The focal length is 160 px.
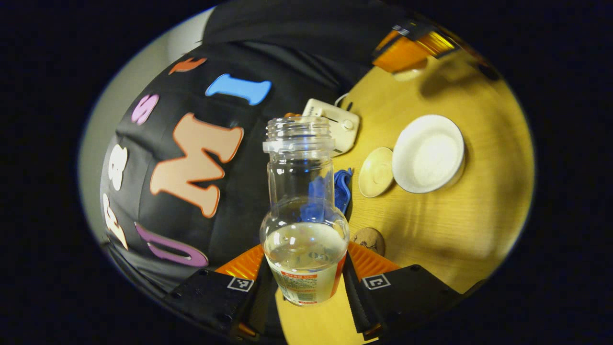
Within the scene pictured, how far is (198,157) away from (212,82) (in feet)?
1.404

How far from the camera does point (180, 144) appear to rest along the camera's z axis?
417 millimetres

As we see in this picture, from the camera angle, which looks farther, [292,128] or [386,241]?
[386,241]

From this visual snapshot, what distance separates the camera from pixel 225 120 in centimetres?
48.4

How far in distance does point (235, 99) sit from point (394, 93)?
564mm

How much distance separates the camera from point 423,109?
17.7 cm

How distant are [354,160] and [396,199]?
189 mm

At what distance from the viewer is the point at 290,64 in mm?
603

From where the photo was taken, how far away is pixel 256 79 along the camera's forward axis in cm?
54.2

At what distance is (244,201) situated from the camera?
465mm

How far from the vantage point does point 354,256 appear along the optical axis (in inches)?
3.76

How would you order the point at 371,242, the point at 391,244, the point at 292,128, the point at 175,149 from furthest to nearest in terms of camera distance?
1. the point at 175,149
2. the point at 371,242
3. the point at 391,244
4. the point at 292,128

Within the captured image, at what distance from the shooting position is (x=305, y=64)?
615 mm

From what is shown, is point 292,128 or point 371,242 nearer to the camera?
point 292,128

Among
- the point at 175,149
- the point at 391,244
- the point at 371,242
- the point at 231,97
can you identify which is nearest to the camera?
the point at 391,244

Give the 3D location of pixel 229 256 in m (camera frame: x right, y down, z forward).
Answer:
(-0.268, 0.321, 0.420)

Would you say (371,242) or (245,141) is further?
(245,141)

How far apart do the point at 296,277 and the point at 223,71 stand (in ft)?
2.918

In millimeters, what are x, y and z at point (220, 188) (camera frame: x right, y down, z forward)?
(-282, 49, 448)

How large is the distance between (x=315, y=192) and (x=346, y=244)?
0.155 feet

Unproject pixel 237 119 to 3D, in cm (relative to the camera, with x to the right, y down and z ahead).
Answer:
(-25.5, -23.7, 49.7)

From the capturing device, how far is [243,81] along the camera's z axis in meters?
0.524

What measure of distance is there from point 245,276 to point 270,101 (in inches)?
24.90
